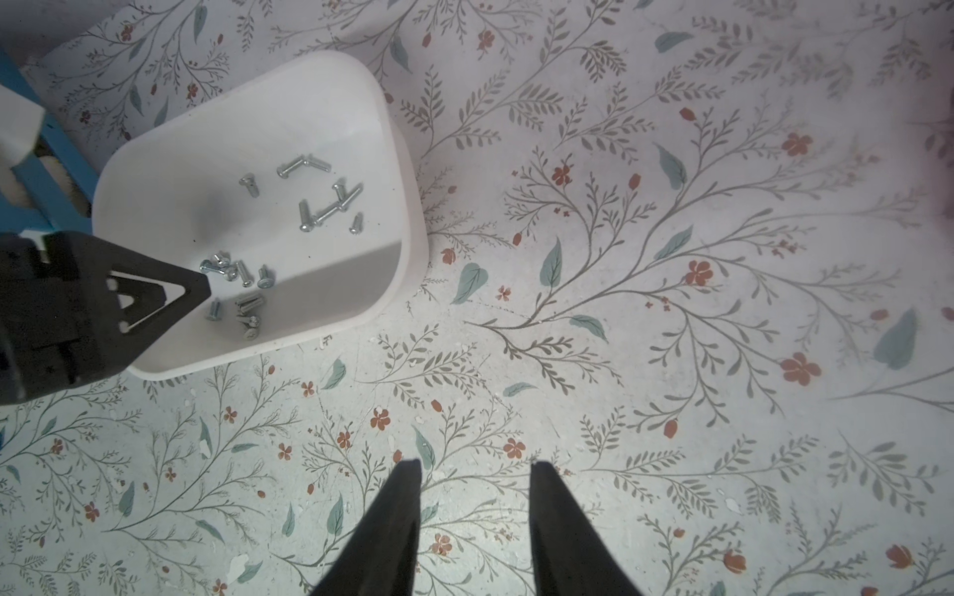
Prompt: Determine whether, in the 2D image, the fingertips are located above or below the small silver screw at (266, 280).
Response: Below.

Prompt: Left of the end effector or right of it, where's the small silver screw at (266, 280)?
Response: Left.

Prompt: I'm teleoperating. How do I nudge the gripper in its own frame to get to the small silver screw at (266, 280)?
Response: Left by 17.5 cm, down by 3.0 cm, forward by 19.1 cm.

